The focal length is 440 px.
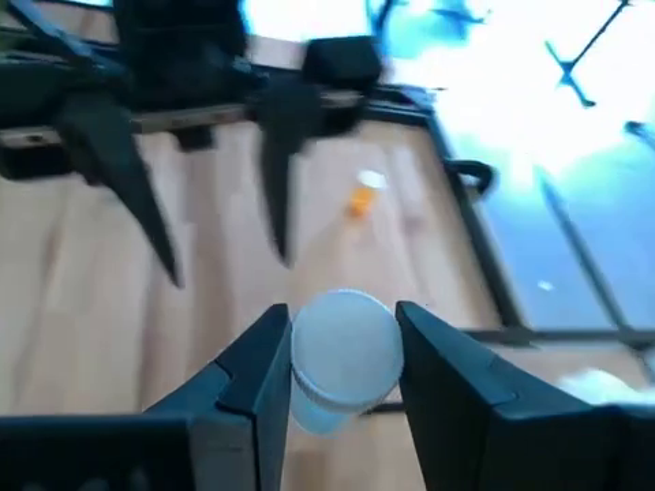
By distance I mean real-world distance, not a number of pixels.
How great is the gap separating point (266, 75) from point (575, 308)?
6.300ft

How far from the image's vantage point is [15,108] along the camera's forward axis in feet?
0.589

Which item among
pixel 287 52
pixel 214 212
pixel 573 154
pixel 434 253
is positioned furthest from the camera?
pixel 573 154

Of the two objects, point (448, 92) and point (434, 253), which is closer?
point (434, 253)

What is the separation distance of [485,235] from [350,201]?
0.624ft

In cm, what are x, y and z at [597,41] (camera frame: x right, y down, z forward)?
(172.8, -131.2, 291.2)

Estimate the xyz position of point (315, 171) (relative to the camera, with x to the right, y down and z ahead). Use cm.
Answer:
(-1.6, -10.1, 60.1)

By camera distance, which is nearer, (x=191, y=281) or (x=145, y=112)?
(x=145, y=112)

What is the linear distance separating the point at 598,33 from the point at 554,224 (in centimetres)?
160.1

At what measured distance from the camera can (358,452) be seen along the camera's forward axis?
41.0cm

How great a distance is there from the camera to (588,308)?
1.829 metres

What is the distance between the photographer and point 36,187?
18.21 inches

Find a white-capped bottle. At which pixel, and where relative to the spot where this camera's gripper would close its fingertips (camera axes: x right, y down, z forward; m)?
(339, 358), offset (-0.002, 0.006, -0.015)

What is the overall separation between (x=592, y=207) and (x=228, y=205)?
2220 millimetres

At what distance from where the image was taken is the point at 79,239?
0.445m

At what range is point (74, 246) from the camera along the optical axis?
439mm

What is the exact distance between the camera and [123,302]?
42.3cm

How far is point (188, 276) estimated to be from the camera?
46.0 cm
